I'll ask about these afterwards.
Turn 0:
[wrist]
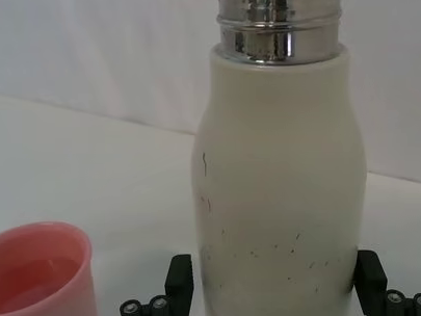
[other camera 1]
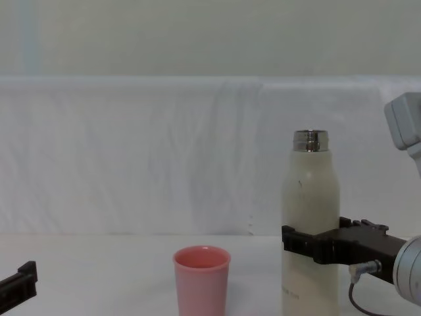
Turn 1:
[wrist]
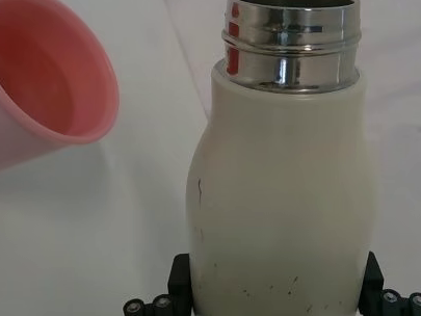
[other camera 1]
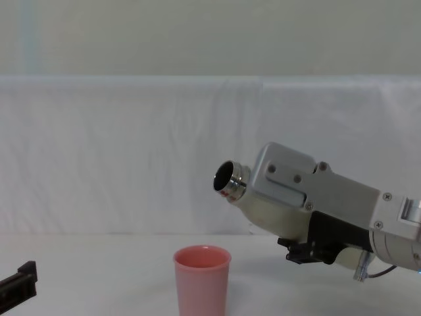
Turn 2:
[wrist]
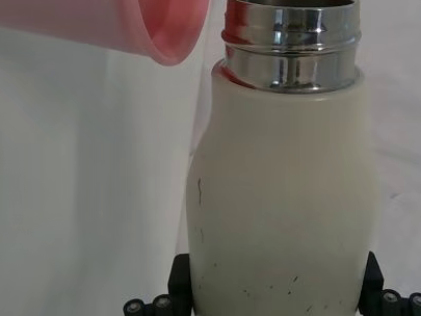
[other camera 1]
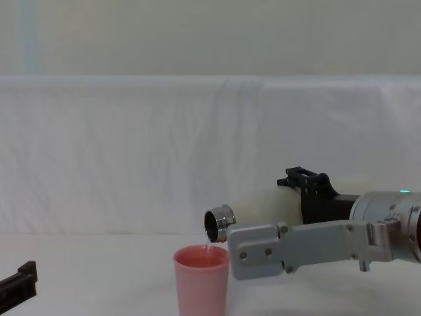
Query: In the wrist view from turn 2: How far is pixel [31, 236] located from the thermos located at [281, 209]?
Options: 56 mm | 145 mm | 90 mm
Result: 145 mm
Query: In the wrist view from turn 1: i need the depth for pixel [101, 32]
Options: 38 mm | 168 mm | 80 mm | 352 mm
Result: 352 mm
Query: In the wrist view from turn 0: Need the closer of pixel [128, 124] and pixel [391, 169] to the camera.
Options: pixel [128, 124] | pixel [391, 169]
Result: pixel [391, 169]
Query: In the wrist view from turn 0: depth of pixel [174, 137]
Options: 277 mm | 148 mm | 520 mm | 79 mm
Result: 520 mm
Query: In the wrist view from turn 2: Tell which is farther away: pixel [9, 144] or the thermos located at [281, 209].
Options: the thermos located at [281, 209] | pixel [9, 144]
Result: pixel [9, 144]
